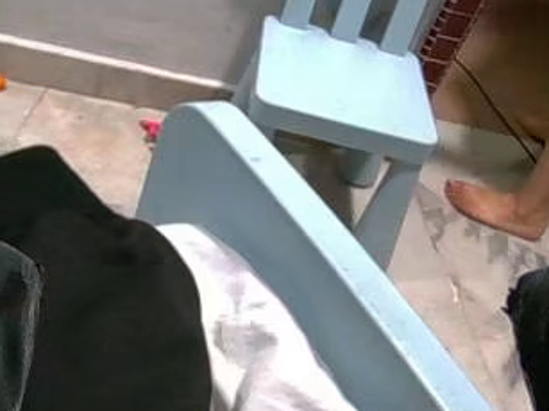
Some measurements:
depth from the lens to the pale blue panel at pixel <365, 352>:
336 millimetres
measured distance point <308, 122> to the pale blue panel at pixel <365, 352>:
793 millimetres
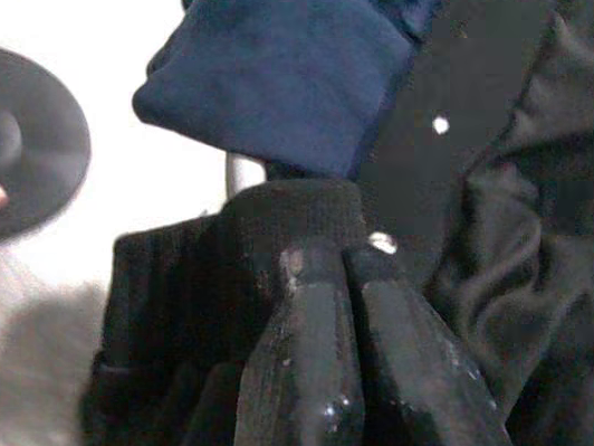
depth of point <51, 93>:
702 millimetres
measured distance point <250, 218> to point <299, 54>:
100 millimetres
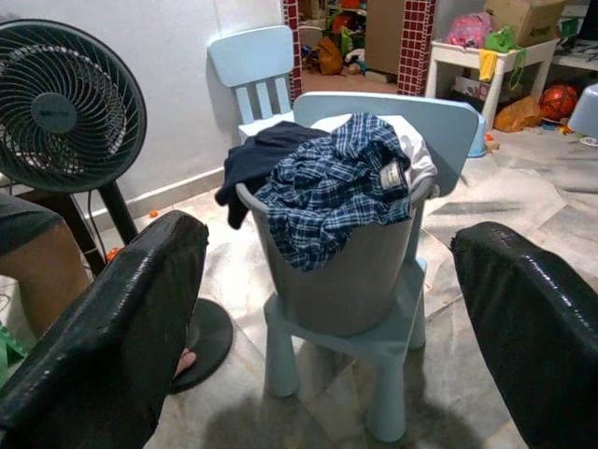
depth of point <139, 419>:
67 millimetres
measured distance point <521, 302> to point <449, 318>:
1116 millimetres
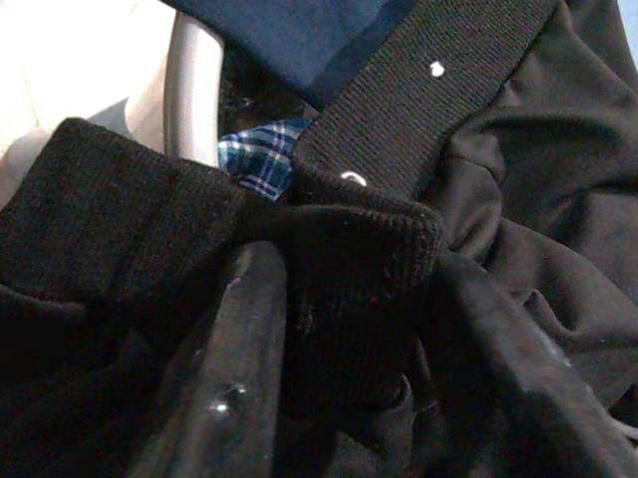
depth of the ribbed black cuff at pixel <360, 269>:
85 millimetres
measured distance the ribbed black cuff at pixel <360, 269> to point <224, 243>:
41 millimetres
